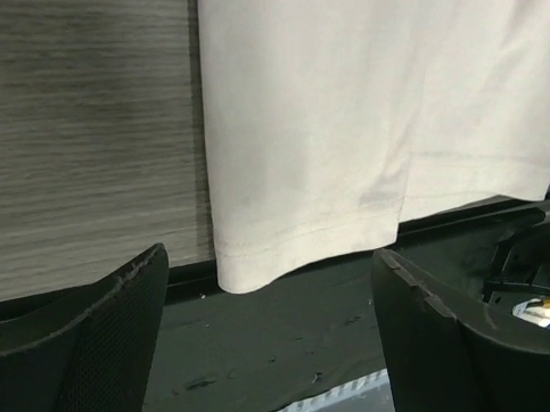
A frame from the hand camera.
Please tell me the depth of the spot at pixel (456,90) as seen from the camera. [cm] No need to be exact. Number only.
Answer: 23
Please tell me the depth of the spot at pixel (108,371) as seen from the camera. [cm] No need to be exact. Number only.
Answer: 10
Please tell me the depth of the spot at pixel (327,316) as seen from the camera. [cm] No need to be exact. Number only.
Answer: 27
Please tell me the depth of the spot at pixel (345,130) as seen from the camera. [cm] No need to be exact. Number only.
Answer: 20
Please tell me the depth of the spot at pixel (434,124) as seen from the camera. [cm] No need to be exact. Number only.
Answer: 23
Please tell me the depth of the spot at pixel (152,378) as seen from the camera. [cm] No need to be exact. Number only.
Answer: 23
